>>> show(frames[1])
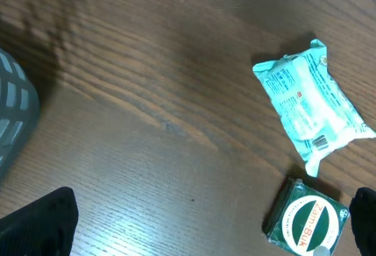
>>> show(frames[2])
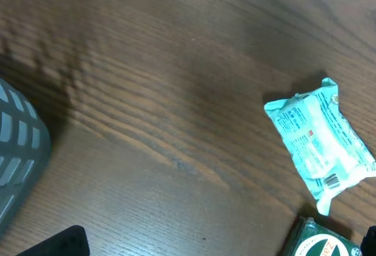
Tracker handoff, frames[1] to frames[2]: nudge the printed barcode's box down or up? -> down
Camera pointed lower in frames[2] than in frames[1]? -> no
